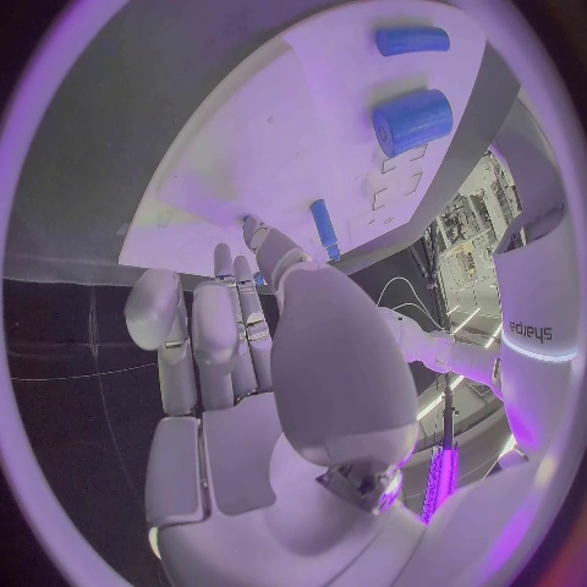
distance from camera to the spot at (346, 214) - 226 mm
distance from camera to the spot at (406, 264) - 708 mm
distance from camera to the spot at (297, 132) - 94 mm
distance from camera to the spot at (155, 166) - 82 mm
distance from camera to the spot at (334, 155) - 124 mm
distance from camera to the spot at (196, 207) - 117 mm
the spot at (174, 180) camera depth - 88 mm
